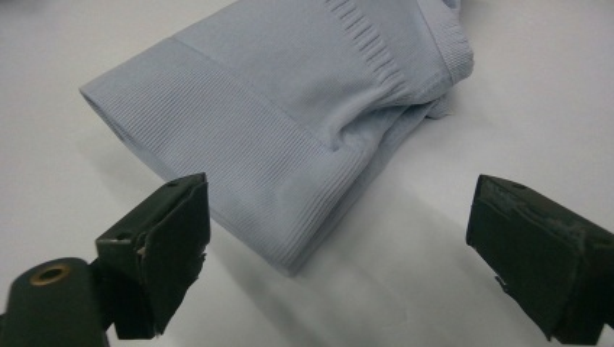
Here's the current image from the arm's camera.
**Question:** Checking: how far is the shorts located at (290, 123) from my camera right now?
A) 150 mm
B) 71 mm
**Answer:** A

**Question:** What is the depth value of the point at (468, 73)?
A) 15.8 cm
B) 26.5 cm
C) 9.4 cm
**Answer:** A

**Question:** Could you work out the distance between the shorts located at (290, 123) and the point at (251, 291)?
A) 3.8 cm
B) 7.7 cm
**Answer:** B

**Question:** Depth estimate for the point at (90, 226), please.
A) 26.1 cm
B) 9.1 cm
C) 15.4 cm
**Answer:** C

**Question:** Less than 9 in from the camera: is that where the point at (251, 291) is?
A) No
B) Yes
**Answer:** B

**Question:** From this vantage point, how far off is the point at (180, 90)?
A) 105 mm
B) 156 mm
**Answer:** B

